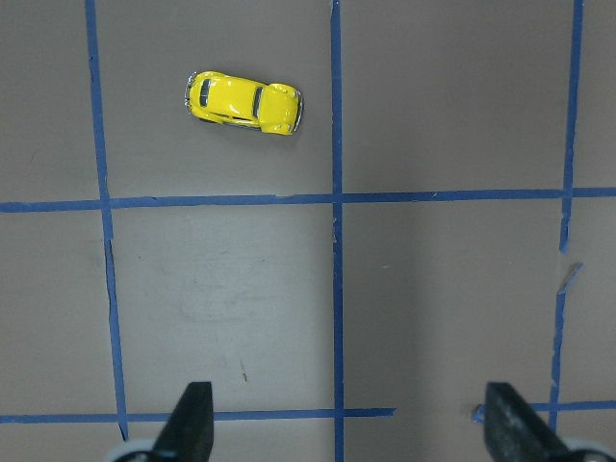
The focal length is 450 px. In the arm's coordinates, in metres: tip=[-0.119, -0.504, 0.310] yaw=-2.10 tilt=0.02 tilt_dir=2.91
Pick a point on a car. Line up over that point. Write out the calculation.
Car: at (217, 96)
Spot straight below the gripper: (320, 249)
Error right in the image ≈ -0.099 m
Error up in the image ≈ 0.156 m
Image right, in the arm's axes = (cos(yaw), sin(yaw)) = (cos(-2.10), sin(-2.10)) = (-0.505, -0.863)
Image up, in the arm's axes = (-sin(yaw), cos(yaw)) = (0.863, -0.505)
Move = error right · image right + error up · image up = -0.099 · (-0.505, -0.863) + 0.156 · (0.863, -0.505) = (0.185, 0.007) m
Goal = tip + move = (-0.119, -0.504) + (0.185, 0.007) = (0.066, -0.497) m
Distance to move = √(0.185² + 0.007²) = 0.185 m
Lined up already (within 0.02 m)? 0.185 ≥ 0.02, so no
